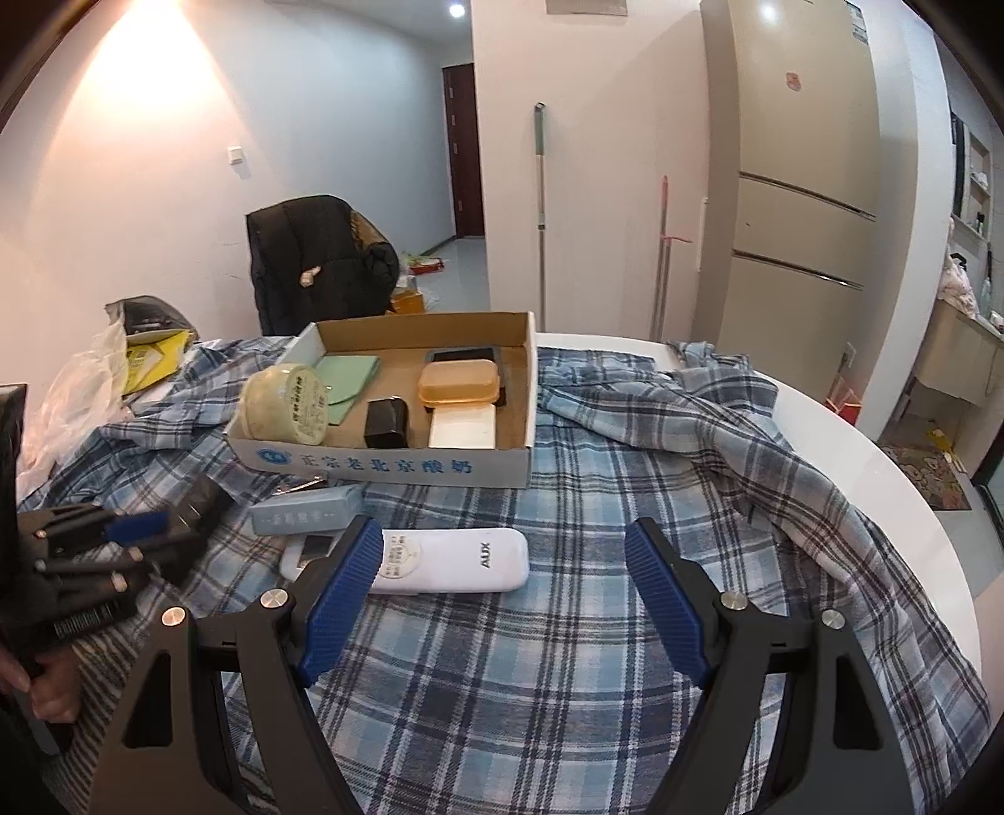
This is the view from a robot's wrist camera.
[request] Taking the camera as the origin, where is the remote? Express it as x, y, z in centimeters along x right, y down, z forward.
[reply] [-4.1, 7.6, 19.3]
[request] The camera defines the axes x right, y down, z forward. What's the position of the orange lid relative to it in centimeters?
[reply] [-3.1, -2.8, 28.8]
